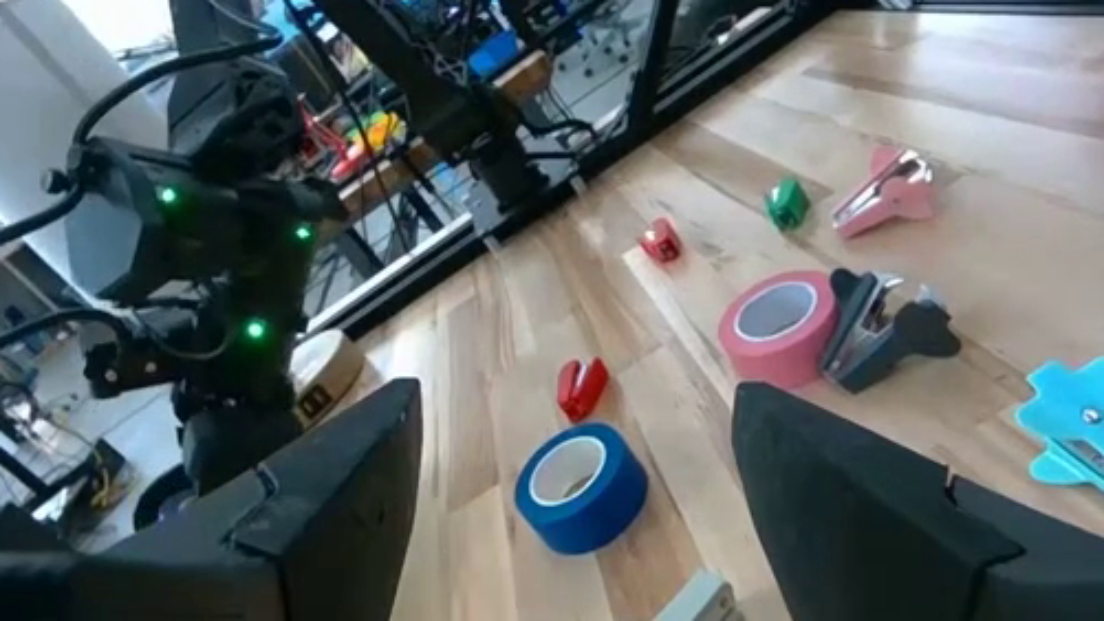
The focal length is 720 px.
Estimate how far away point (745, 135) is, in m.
0.605
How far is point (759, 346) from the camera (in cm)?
34.0
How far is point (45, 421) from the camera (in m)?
4.190
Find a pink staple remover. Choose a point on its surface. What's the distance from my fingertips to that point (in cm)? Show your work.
Where the fingertips would meet: at (587, 427), depth ≈ 11.0 cm
Pink staple remover: at (895, 192), depth ≈ 37.9 cm
Ahead = object depth - fingertip depth = 37.9 - 11.0 = 26.9 cm
Right of the fingertips ≈ 19.0 cm
Down from the fingertips ≈ -7.8 cm
Straight-line distance = √(ahead² + right² + down²) = √(26.9² + 19.0² + (-7.8)²) = 33.8 cm
